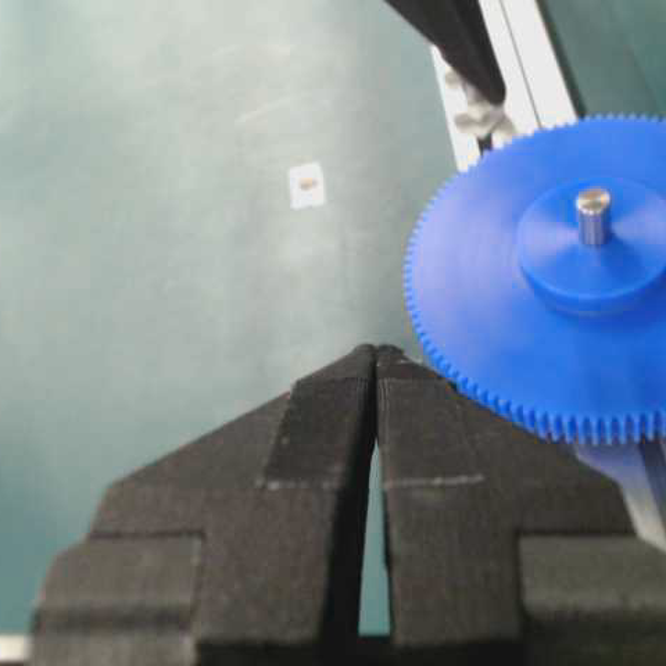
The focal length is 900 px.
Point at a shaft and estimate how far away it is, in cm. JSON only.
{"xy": [594, 215], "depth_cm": 31.5}
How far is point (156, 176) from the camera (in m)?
0.513
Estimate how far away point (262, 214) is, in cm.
47.3
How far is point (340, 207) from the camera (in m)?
0.461
